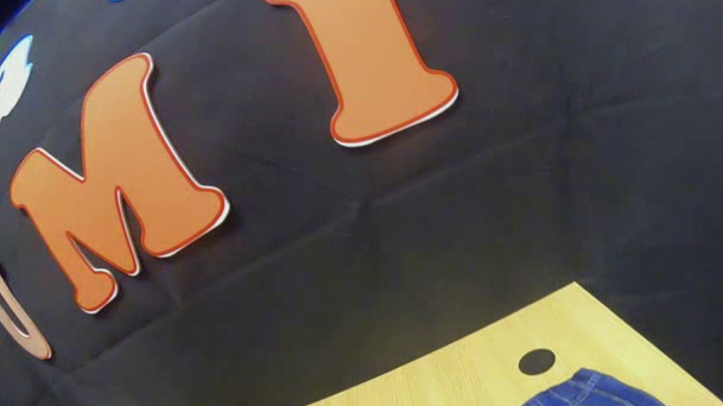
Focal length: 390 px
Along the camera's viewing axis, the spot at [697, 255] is 45 cm out.
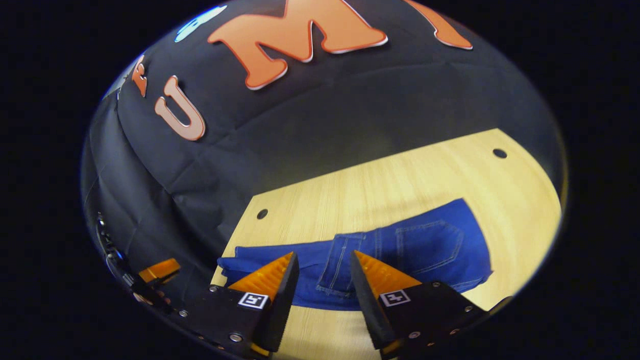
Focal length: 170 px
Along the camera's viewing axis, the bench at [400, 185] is 41 cm out.
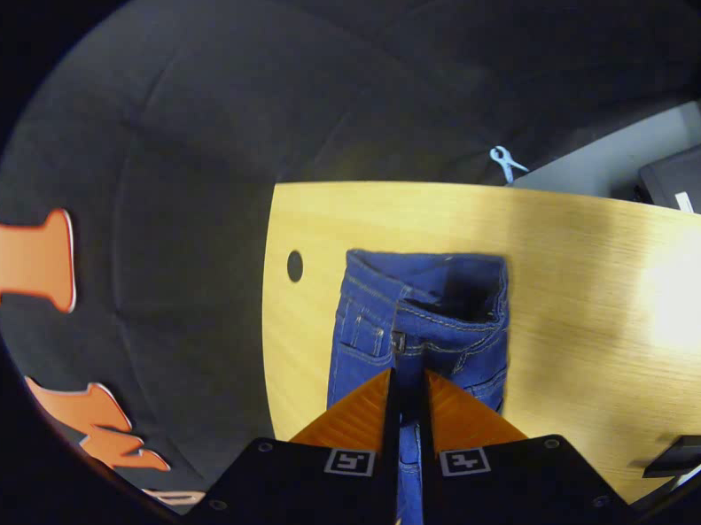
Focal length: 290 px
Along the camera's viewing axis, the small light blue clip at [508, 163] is 69 cm out.
